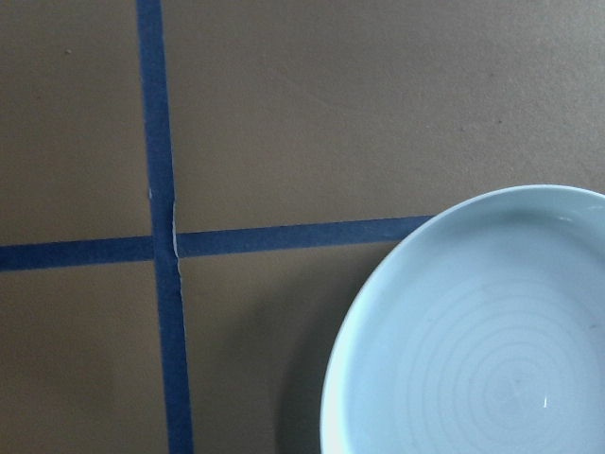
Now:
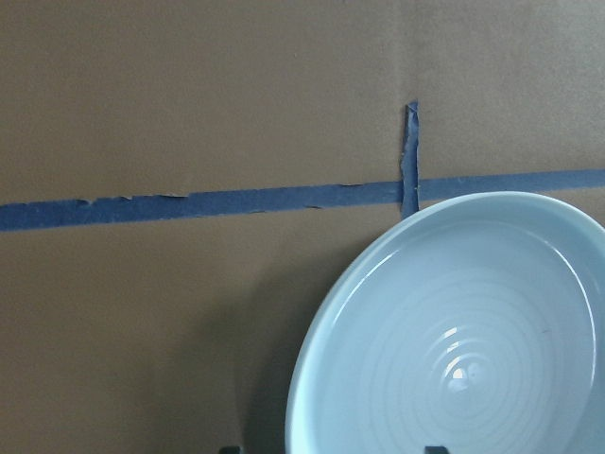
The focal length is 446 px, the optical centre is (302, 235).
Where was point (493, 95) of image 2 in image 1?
out of view
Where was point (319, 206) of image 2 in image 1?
out of view
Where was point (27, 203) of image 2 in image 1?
out of view
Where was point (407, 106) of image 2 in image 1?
out of view
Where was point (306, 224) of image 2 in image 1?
out of view
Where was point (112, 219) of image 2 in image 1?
out of view
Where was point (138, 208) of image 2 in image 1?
out of view
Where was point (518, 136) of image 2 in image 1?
out of view
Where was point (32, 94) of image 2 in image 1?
out of view
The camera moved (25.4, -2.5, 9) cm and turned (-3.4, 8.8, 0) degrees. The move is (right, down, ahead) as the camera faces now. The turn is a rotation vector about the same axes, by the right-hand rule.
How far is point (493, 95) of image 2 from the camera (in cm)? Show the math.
Match in image 1: out of view, so can't triangulate
Estimated depth ≈ 20.8 cm
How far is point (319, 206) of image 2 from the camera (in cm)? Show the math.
Match in image 1: out of view, so can't triangulate
Estimated depth ≈ 18.7 cm
